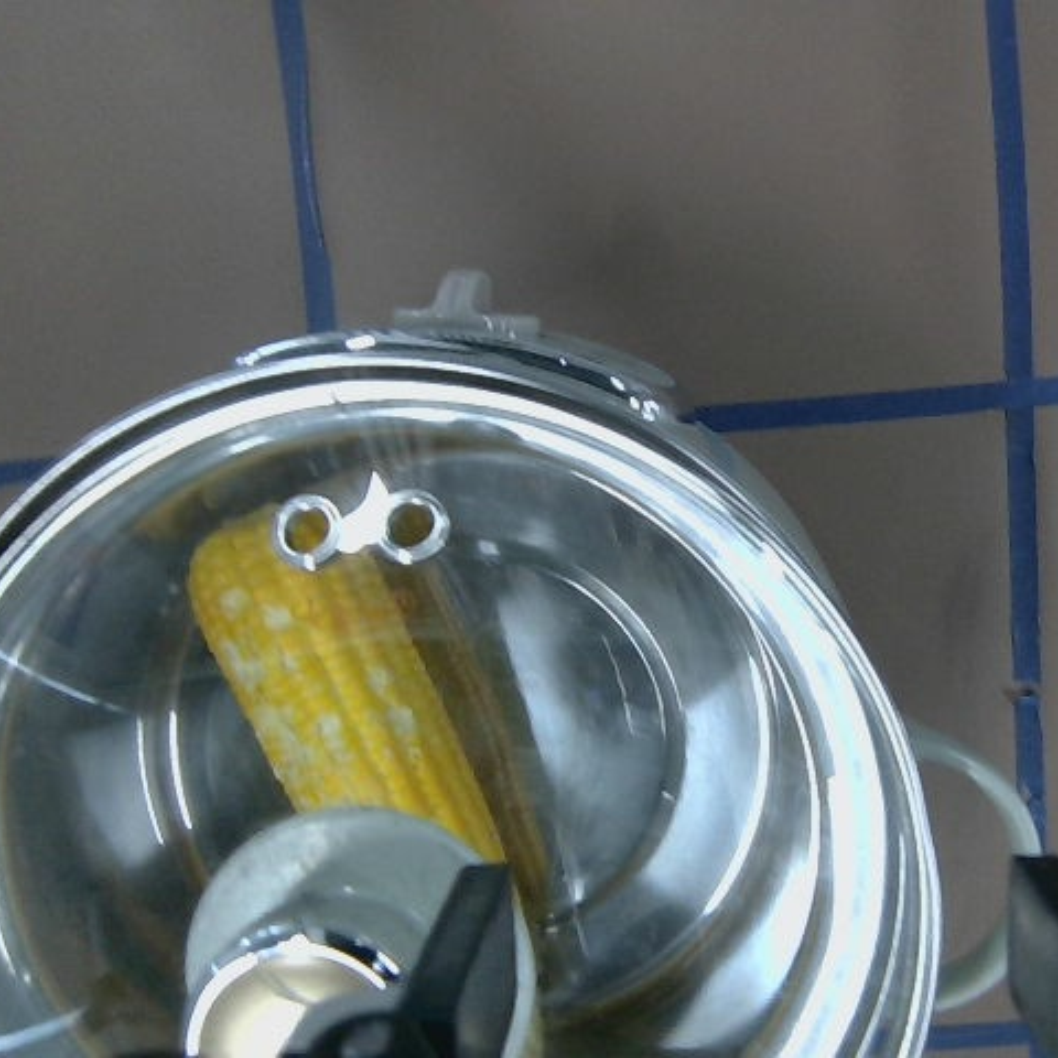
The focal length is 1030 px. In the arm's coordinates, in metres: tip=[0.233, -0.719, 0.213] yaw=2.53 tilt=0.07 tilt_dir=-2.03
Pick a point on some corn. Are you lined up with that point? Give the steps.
Corn: pixel (316, 655)
Going straight down, the gripper lands at: (727, 691)
Offset right in the picture ≈ -0.110 m
Offset up in the picture ≈ 0.022 m
Picture right, in the arm's axes = (cos(yaw), sin(yaw)) = (cos(2.53), sin(2.53)) = (-0.819, 0.574)
Picture up, in the arm's axes = (-sin(yaw), cos(yaw)) = (-0.574, -0.819)
Move = offset right × picture right + offset up × picture up = -0.110 × (-0.819, 0.574) + 0.022 × (-0.574, -0.819) = (0.077, -0.081) m
Goal = tip + move = (0.233, -0.719) + (0.077, -0.081) = (0.310, -0.800) m
Distance to move = √(0.077² + (-0.081)²) = 0.112 m
Lined up (within 0.02 m)? 0.112 ≥ 0.02, so no
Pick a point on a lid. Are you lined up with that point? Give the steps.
Lid: pixel (435, 578)
Going straight down, the gripper lands at: (727, 691)
Offset right in the picture ≈ -0.088 m
Offset up in the picture ≈ 0.038 m
Picture right, in the arm's axes = (cos(yaw), sin(yaw)) = (cos(2.53), sin(2.53)) = (-0.819, 0.574)
Picture up, in the arm's axes = (-sin(yaw), cos(yaw)) = (-0.574, -0.819)
Move = offset right × picture right + offset up × picture up = -0.088 × (-0.819, 0.574) + 0.038 × (-0.574, -0.819) = (0.050, -0.082) m
Goal = tip + move = (0.233, -0.719) + (0.050, -0.082) = (0.283, -0.801) m
Distance to move = √(0.050² + (-0.082)²) = 0.096 m
Lined up (within 0.02 m)? 0.096 ≥ 0.02, so no
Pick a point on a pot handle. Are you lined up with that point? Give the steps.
Pot handle: pixel (977, 970)
Going straight down, the gripper lands at: (727, 691)
Offset right in the picture ≈ 0.059 m
Offset up in the picture ≈ -0.058 m
Picture right, in the arm's axes = (cos(yaw), sin(yaw)) = (cos(2.53), sin(2.53)) = (-0.819, 0.574)
Picture up, in the arm's axes = (-sin(yaw), cos(yaw)) = (-0.574, -0.819)
Move = offset right × picture right + offset up × picture up = 0.059 × (-0.819, 0.574) + (-0.058) × (-0.574, -0.819) = (-0.015, 0.081) m
Goal = tip + move = (0.233, -0.719) + (-0.015, 0.081) = (0.218, -0.638) m
Distance to move = √((-0.015)² + 0.081²) = 0.082 m
Lined up (within 0.02 m)? 0.082 ≥ 0.02, so no
